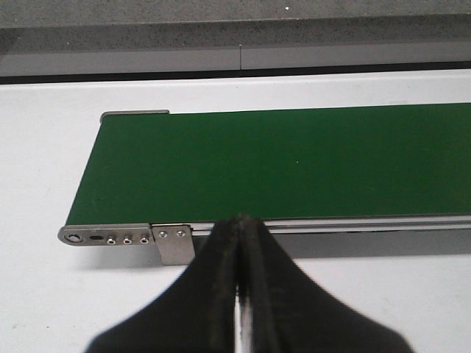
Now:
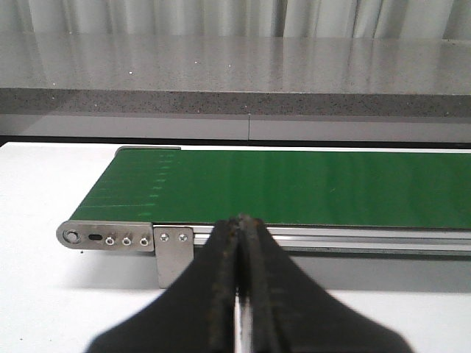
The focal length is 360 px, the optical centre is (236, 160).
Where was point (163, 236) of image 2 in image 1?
[162, 233]
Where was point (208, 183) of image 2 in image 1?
[201, 163]
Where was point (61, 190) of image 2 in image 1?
[52, 150]
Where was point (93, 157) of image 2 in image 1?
[77, 101]
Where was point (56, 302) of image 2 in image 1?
[72, 287]
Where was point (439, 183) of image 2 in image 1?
[435, 151]
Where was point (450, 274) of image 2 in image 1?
[432, 235]
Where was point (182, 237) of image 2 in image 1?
[180, 233]
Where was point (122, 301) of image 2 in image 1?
[132, 282]
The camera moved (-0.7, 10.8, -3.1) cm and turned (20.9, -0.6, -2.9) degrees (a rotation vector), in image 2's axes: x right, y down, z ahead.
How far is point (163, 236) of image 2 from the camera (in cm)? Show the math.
In image 1: (162, 233)
Lens distortion: small
Without the rotation = (162, 233) rotated by (-20.9, 0.6, 2.9) degrees = (147, 383)
Disparity in y = 383 - 236 = 147 px
Pixels from centre = 383 - 160 = 223 px
Depth = (focal length × move down - pixels from centre × move ahead) / disparity = (360 × 10.8 - 223 × (-3.1)) / 147 = (3888 - (-691.3)) / 147 = 4579.3 / 147 = 31.2 cm
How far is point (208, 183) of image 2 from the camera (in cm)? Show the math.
In image 1: (201, 163)
Lens distortion: small
Without the rotation = (201, 163) rotated by (-20.9, 0.6, 2.9) degrees = (199, 299)
Disparity in y = 299 - 183 = 116 px
Pixels from centre = 299 - 160 = 139 px
Depth = (focal length × move down - pixels from centre × move ahead) / disparity = (360 × 10.8 - 139 × (-3.1)) / 116 = (3888 - (-430.9)) / 116 = 4318.9 / 116 = 37.2 cm
